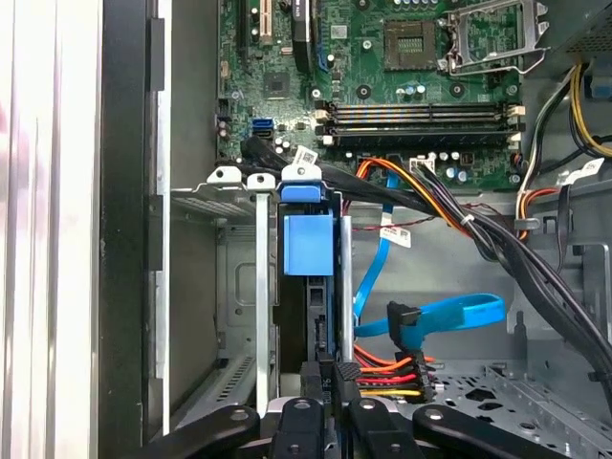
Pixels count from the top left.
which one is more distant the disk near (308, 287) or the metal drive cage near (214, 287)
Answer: the metal drive cage
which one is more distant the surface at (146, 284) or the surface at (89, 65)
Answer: the surface at (89, 65)
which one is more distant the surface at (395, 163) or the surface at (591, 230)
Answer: the surface at (395, 163)
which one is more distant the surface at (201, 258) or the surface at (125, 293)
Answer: the surface at (201, 258)
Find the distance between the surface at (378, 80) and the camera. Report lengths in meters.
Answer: around 0.307 meters
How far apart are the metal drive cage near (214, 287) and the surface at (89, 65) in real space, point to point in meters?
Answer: around 0.233 meters
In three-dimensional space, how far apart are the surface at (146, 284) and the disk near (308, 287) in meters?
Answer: around 0.068 meters
